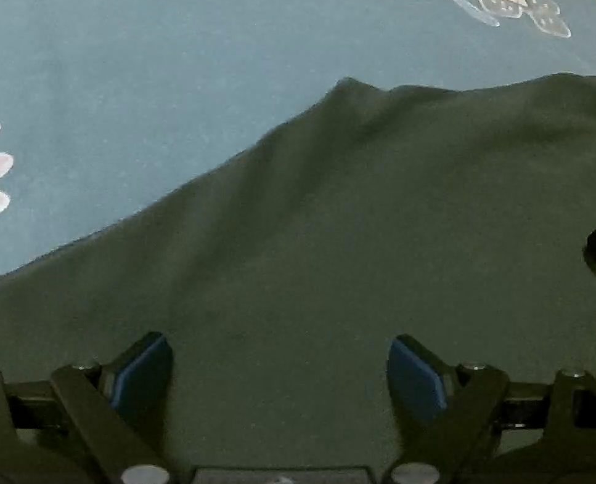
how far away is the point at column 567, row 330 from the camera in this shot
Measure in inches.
about 8.0 inches
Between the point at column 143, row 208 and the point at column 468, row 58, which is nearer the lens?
the point at column 143, row 208
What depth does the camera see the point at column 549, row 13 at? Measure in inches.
about 17.3 inches
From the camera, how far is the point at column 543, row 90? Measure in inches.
about 11.1 inches
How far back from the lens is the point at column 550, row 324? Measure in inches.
about 8.0 inches
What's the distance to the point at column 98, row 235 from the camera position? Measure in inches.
about 6.4 inches
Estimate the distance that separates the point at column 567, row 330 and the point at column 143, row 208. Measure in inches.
about 8.5 inches
